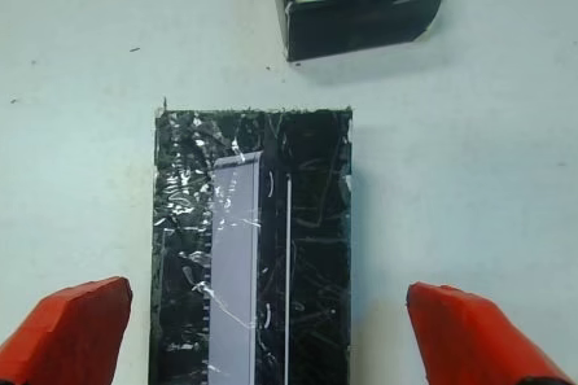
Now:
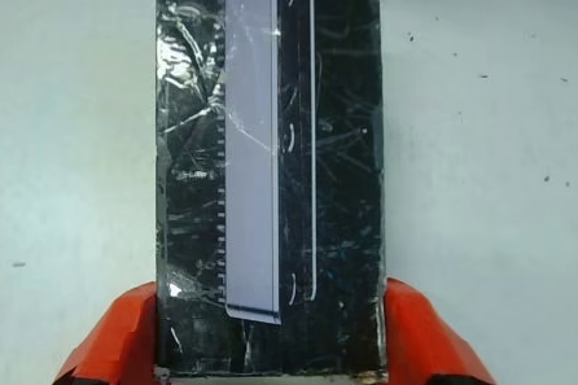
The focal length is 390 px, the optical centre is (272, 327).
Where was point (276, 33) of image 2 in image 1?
moved
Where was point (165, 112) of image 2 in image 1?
moved
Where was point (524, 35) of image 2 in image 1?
out of view
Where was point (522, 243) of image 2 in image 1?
out of view
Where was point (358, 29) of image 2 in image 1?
moved
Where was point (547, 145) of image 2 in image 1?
out of view
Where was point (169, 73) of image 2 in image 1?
moved
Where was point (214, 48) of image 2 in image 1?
moved
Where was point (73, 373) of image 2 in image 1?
on the gripper
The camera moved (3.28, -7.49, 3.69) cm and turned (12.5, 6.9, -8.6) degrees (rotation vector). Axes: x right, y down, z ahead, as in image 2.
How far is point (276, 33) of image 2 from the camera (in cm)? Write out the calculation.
Match in image 1: it moved, so can't triangulate
Estimated depth ≈ 10.7 cm
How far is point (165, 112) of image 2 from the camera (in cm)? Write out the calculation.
Match in image 1: it moved, so can't triangulate
Estimated depth ≈ 10.6 cm
